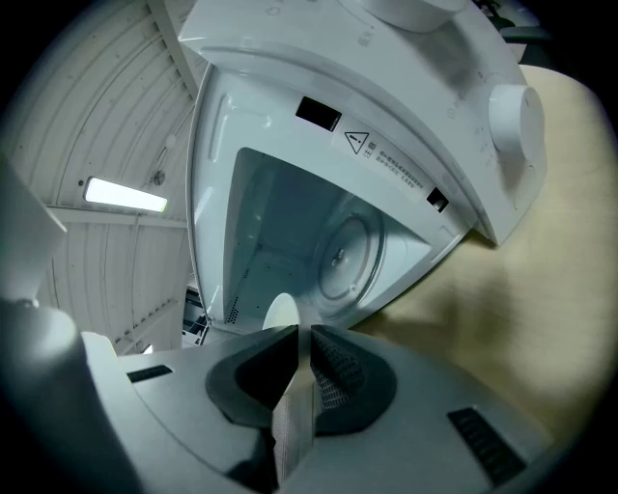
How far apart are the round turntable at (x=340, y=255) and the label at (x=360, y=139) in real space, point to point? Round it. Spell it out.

twenty-four centimetres

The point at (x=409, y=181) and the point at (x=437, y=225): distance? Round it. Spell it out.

five centimetres

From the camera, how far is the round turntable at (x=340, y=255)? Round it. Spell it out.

twenty-nine centimetres

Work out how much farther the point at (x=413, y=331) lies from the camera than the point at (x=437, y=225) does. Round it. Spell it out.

five centimetres

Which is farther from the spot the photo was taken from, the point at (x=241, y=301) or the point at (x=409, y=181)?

the point at (x=241, y=301)

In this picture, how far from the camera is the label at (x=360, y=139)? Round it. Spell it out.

seven centimetres

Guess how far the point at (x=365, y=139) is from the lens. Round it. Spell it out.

seven centimetres

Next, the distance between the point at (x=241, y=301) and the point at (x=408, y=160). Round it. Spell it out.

thirty-four centimetres

